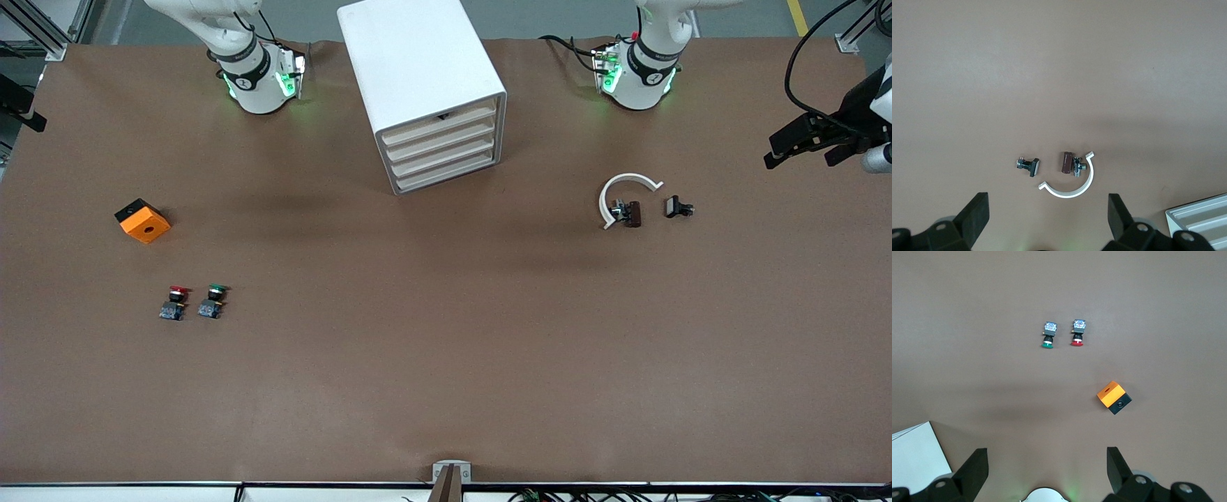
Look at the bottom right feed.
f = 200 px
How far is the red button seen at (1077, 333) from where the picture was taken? About 25.0 inches
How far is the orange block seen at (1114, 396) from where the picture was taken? About 23.8 inches
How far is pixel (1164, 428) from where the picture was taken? About 27.6 inches
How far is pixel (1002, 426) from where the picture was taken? About 27.8 inches
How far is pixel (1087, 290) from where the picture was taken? About 25.1 inches
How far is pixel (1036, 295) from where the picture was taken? About 25.2 inches
